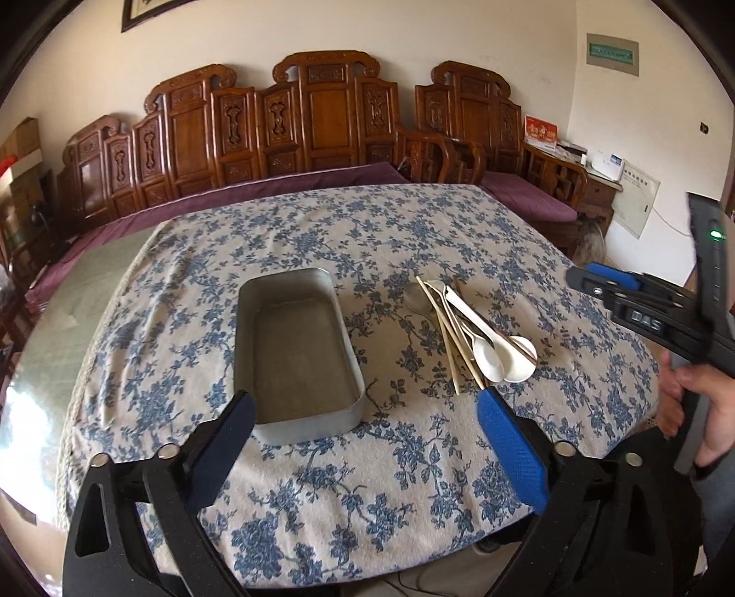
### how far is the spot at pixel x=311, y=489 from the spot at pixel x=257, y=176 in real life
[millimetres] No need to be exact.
About 1360 mm

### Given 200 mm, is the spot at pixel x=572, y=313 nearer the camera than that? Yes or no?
No

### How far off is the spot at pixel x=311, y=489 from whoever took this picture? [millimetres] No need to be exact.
About 218 mm

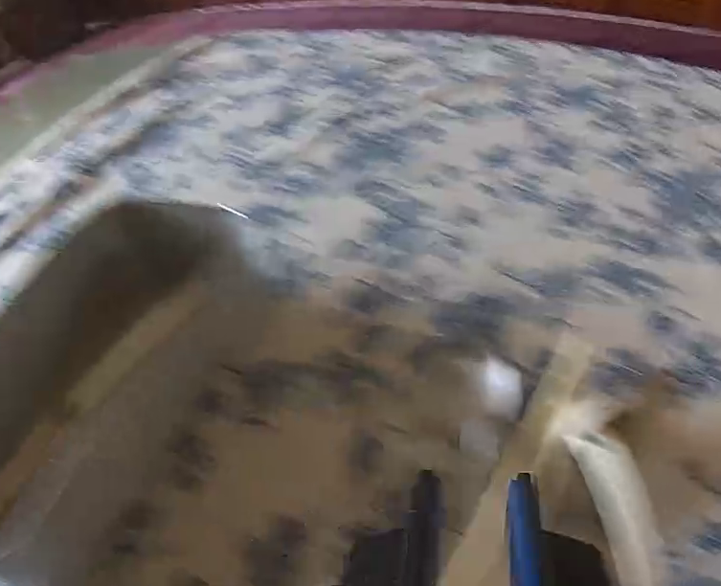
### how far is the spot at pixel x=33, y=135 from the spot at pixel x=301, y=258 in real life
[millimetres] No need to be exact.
About 519 mm

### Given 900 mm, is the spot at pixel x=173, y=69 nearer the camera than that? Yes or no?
Yes

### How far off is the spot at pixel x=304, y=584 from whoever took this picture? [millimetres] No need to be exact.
About 202 mm

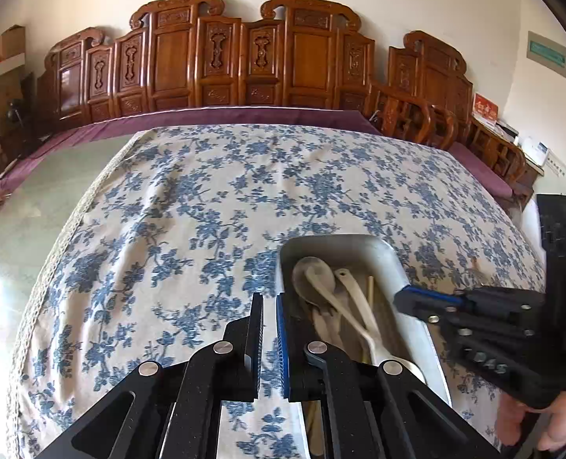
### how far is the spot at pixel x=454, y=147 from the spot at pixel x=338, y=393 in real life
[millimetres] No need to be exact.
About 1504 mm

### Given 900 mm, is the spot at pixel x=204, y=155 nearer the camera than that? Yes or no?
Yes

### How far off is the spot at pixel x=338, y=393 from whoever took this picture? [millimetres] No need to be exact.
About 57 mm

